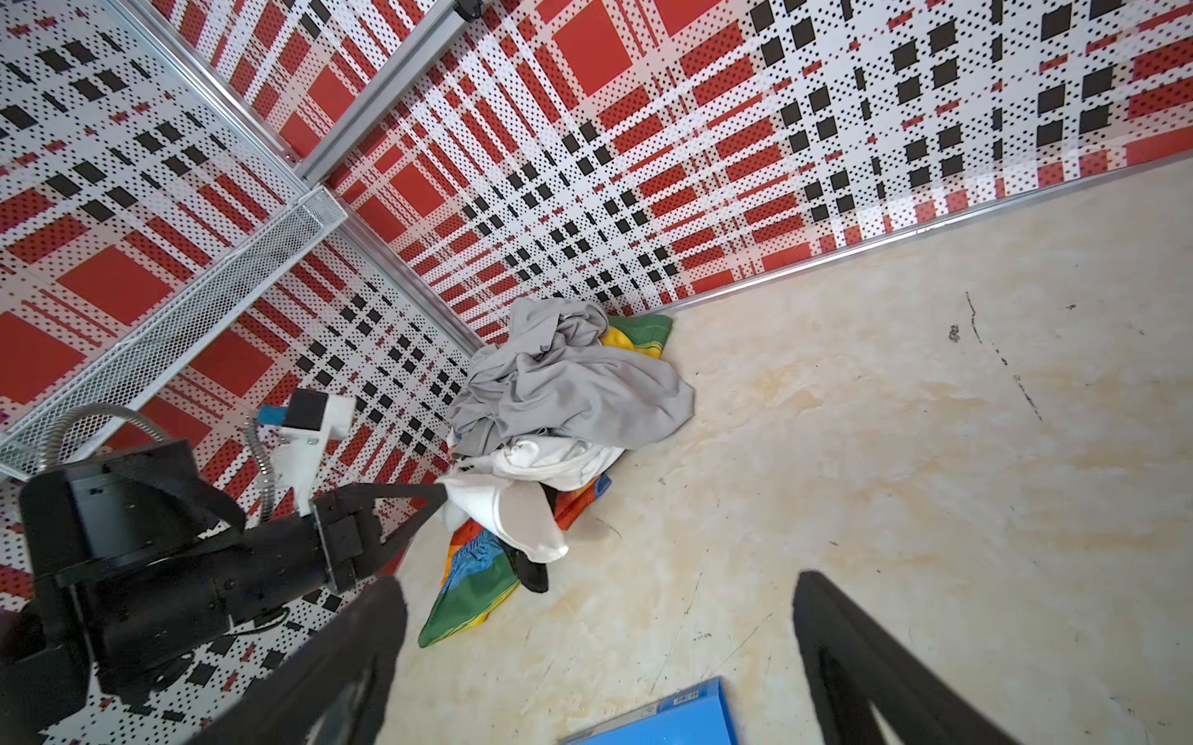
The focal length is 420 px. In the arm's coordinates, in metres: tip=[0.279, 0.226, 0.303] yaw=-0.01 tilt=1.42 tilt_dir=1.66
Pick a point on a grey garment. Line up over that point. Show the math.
Grey garment: at (569, 386)
Going straight down, the gripper lands: below the image
Gap right in the image ≈ -0.140 m
Gap up in the image ≈ 0.323 m
Image right, in the arm's axes = (cos(yaw), sin(yaw)) = (cos(-0.01), sin(-0.01)) = (1.000, -0.010)
Image up, in the arm's axes = (-sin(yaw), cos(yaw)) = (0.010, 1.000)
Move = gap right · image right + gap up · image up = -0.140 · (1.000, -0.010) + 0.323 · (0.010, 1.000) = (-0.137, 0.324) m
Goal = tip + move = (0.279, 0.226) + (-0.137, 0.324) = (0.142, 0.550) m
Length of the move = √((-0.137)² + 0.324²) = 0.352 m
Already lined up (within 0.02 m)? 0.352 ≥ 0.02, so no
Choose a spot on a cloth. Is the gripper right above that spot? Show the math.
Cloth: at (557, 461)
Going straight down, the gripper lands: below the image
Gap right in the image ≈ -0.182 m
Gap up in the image ≈ 0.267 m
Image right, in the arm's axes = (cos(yaw), sin(yaw)) = (cos(-0.01), sin(-0.01)) = (1.000, -0.010)
Image up, in the arm's axes = (-sin(yaw), cos(yaw)) = (0.010, 1.000)
Move = gap right · image right + gap up · image up = -0.182 · (1.000, -0.010) + 0.267 · (0.010, 1.000) = (-0.179, 0.269) m
Goal = tip + move = (0.279, 0.226) + (-0.179, 0.269) = (0.100, 0.495) m
Length of the move = √((-0.179)² + 0.269²) = 0.323 m
Lined up (within 0.02 m)? 0.323 ≥ 0.02, so no
